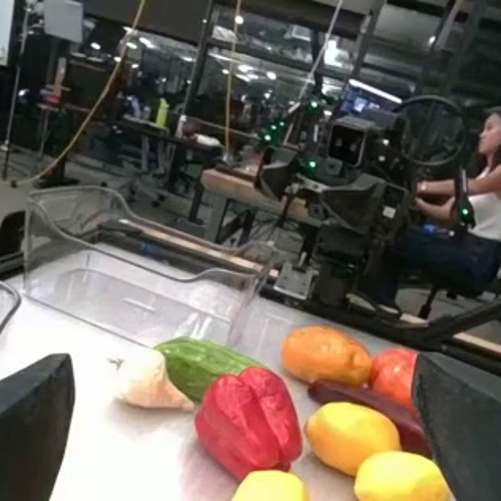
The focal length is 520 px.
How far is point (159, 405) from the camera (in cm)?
41.4
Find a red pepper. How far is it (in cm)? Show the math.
Position in the image: (246, 419)
Endpoints: (199, 434), (295, 413)
Apparent size = sqrt((295 - 199)^2 + (434 - 413)^2) = 98 px
True size ≈ 7.1 cm
Depth = focal length * true size / apparent size = 520 * 7.1 / 98 = 37.7 cm
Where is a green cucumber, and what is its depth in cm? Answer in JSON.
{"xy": [200, 359], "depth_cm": 44.2}
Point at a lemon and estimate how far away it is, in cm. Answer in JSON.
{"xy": [401, 489], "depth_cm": 34.7}
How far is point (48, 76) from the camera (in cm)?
437.7
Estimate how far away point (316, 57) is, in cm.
427.1
